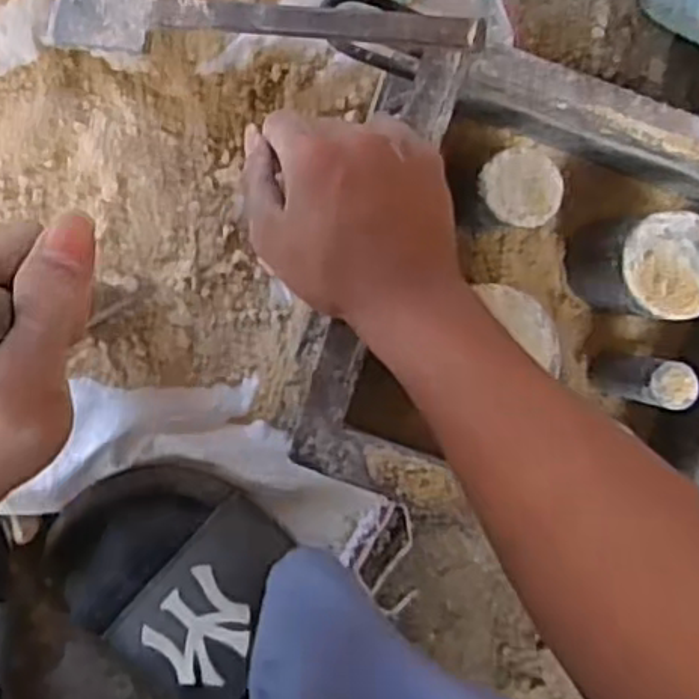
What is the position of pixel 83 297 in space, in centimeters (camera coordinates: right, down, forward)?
(-8.1, -1.6, 25.7)

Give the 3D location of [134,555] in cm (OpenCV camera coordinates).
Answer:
(-13.1, 12.0, 53.8)

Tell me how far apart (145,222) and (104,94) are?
0.090 m

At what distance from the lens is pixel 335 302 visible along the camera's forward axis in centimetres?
42.4

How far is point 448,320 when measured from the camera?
0.396 meters

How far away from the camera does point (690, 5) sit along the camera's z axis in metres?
0.600

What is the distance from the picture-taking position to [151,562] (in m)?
0.541

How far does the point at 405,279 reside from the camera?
0.409 m

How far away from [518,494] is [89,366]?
11.92 inches

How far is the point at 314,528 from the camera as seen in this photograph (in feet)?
1.920

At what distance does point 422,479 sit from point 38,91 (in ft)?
1.113

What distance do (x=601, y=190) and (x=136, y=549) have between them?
1.184 feet

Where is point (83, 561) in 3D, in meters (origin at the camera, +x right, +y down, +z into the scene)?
(-0.164, 0.127, 0.545)

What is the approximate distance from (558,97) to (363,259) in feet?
0.501

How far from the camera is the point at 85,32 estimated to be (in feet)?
1.681

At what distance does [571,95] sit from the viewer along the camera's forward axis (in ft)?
1.549

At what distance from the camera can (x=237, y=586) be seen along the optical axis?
0.532m
